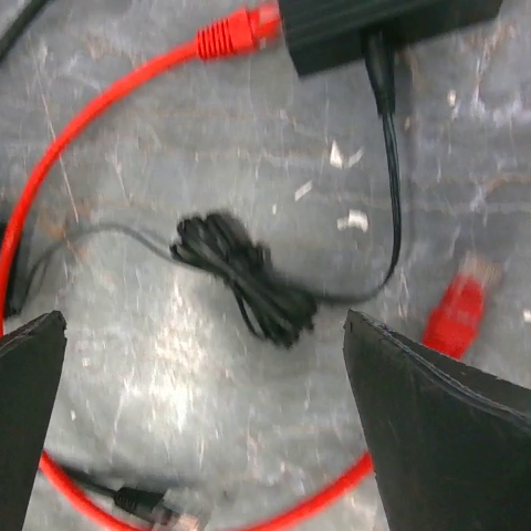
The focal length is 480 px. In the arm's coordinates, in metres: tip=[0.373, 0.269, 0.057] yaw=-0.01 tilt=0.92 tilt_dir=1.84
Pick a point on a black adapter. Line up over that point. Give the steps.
Black adapter: pixel (328, 24)
Going straight down, the gripper lands at: (241, 308)
Gap right in the image ≈ 0.036 m
Gap up in the image ≈ 0.092 m
Image right, in the arm's axes = (cos(yaw), sin(yaw)) = (cos(-0.01), sin(-0.01)) = (1.000, -0.010)
Image up, in the arm's axes = (-sin(yaw), cos(yaw)) = (0.010, 1.000)
Move = gap right × image right + gap up × image up = 0.036 × (1.000, -0.010) + 0.092 × (0.010, 1.000) = (0.037, 0.092) m
Goal = tip + move = (0.373, 0.269) + (0.037, 0.092) = (0.410, 0.361) m
Distance to move = √(0.037² + 0.092²) = 0.099 m
Lined up already (within 0.02 m)? 0.099 ≥ 0.02, so no
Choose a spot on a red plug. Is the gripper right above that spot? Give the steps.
Red plug: pixel (455, 320)
Going straight down, the gripper lands at: (241, 308)
Gap right in the image ≈ 0.075 m
Gap up in the image ≈ -0.001 m
Image right, in the arm's axes = (cos(yaw), sin(yaw)) = (cos(-0.01), sin(-0.01)) = (1.000, -0.010)
Image up, in the arm's axes = (-sin(yaw), cos(yaw)) = (0.010, 1.000)
Move = gap right × image right + gap up × image up = 0.075 × (1.000, -0.010) + (-0.001) × (0.010, 1.000) = (0.075, -0.002) m
Goal = tip + move = (0.373, 0.269) + (0.075, -0.002) = (0.448, 0.267) m
Distance to move = √(0.075² + (-0.002)²) = 0.075 m
Lined up (within 0.02 m)? 0.075 ≥ 0.02, so no
